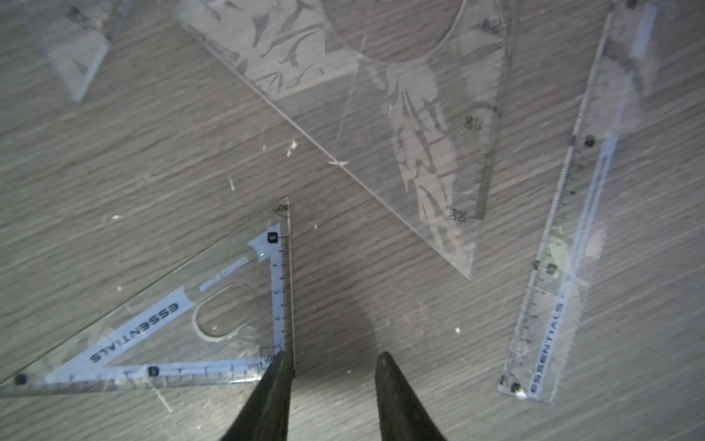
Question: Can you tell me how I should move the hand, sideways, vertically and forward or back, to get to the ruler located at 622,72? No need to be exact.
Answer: 107 mm right, 93 mm up, 47 mm forward

